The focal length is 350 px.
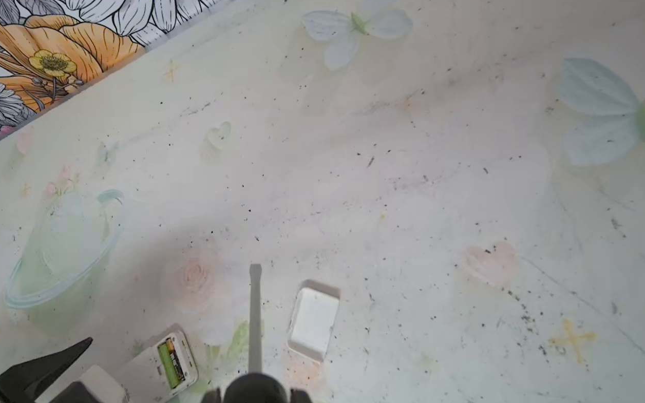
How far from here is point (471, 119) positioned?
32.5 cm

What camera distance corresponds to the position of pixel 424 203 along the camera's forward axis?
31.9 centimetres

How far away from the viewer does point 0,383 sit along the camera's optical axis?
0.705ft

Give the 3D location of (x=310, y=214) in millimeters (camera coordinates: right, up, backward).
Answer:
(-14, -13, -344)

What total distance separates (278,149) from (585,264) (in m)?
0.264

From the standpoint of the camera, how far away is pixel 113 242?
411mm

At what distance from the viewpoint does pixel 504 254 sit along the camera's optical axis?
0.294m

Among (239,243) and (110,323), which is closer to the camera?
(239,243)

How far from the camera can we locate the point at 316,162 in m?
0.356

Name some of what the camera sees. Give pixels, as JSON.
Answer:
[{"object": "screwdriver", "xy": [255, 319]}]

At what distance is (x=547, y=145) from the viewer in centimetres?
30.5

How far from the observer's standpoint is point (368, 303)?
31.0 cm

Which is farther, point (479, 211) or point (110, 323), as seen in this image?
point (110, 323)

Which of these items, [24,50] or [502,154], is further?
[24,50]

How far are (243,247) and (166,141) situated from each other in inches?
7.19

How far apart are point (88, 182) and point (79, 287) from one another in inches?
5.63

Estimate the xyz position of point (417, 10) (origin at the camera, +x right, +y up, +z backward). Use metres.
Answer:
(0.087, 0.172, -0.363)

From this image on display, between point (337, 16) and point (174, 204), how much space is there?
0.892 ft
